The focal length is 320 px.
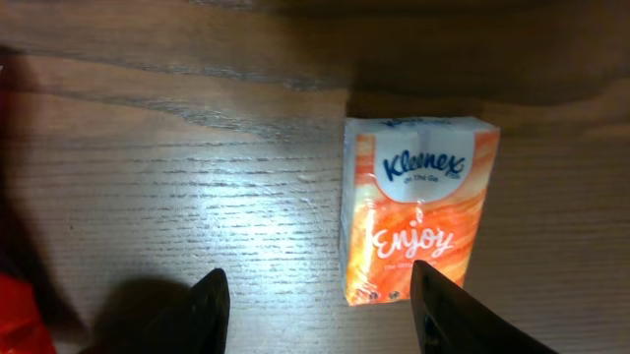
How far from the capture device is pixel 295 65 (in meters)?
0.122

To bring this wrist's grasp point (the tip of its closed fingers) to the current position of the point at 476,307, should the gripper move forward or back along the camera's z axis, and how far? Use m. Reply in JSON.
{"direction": "back", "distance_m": 0.028}

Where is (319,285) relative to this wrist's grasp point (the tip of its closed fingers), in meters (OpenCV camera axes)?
(0.004, 0.022, 0.070)

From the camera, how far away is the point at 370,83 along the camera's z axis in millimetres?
125

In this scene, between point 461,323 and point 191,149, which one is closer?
point 461,323

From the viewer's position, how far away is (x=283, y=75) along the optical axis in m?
0.123

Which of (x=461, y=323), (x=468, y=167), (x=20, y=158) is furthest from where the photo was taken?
(x=20, y=158)

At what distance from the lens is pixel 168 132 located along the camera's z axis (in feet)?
0.428

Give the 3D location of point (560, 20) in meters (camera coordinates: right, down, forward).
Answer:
(0.093, -0.058, 0.118)

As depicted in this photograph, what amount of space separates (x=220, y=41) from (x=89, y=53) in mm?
49

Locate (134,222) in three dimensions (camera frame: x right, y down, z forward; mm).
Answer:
(-82, 22, 146)

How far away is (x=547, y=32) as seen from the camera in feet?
0.393

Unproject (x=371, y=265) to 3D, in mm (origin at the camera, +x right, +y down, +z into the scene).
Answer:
(23, 34, 122)

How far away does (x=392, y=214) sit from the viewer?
0.113 m

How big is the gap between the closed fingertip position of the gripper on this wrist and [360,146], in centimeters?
4.8

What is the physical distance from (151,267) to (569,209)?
20.5cm

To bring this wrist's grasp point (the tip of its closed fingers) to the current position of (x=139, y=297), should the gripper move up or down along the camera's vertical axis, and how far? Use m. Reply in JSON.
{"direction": "down", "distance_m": 0.028}

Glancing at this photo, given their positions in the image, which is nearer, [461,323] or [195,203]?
[461,323]

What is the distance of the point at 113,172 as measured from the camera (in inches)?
5.37

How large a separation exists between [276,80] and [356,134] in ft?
0.139

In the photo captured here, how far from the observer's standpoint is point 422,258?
0.122m

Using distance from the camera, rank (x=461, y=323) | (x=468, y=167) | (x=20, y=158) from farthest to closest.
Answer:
1. (x=20, y=158)
2. (x=468, y=167)
3. (x=461, y=323)

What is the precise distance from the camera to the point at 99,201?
0.142 metres

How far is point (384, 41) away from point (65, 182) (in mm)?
146

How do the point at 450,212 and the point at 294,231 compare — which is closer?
the point at 450,212

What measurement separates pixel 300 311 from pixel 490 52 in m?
0.150

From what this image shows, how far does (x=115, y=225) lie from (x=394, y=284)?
12.7cm
